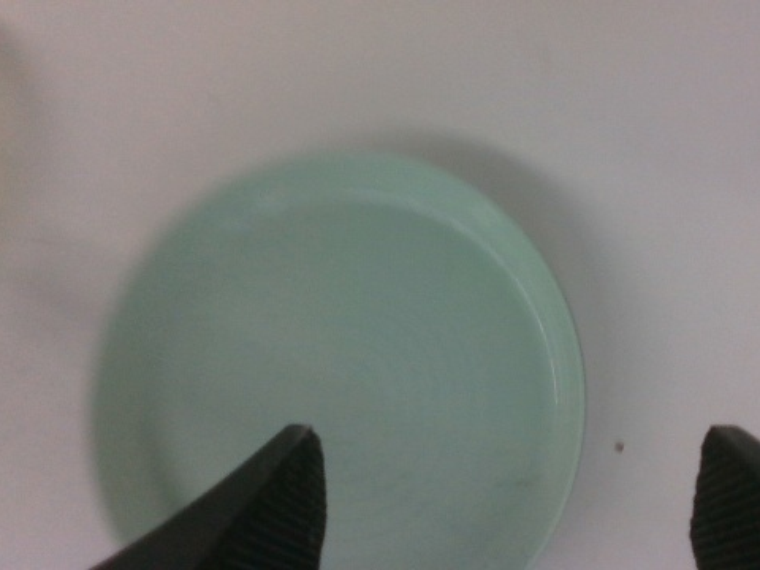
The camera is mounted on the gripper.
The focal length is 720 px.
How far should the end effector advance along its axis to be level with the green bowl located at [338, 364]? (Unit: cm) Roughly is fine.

roughly 16 centimetres

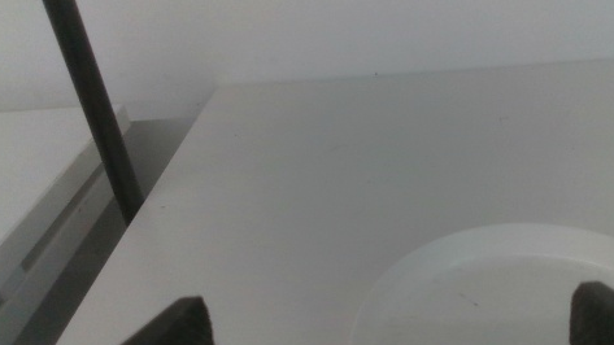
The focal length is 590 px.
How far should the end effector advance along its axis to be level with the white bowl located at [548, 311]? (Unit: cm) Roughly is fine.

roughly 17 centimetres

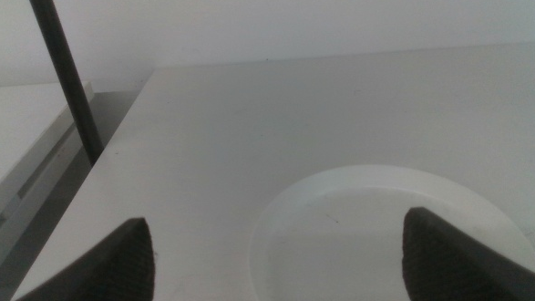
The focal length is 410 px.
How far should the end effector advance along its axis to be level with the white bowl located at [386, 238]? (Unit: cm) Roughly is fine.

roughly 16 centimetres

